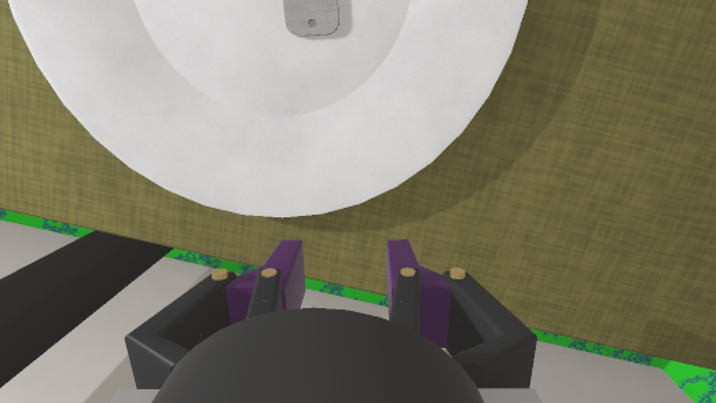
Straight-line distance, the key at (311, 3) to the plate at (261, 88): 5cm.
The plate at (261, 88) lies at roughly 22cm from the camera.
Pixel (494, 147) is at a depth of 23cm.
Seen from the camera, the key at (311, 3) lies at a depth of 21cm.
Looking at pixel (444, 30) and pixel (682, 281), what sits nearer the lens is pixel (444, 30).
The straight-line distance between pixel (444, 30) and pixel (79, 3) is 18cm.
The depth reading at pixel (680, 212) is 23cm.
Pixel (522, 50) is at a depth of 21cm.
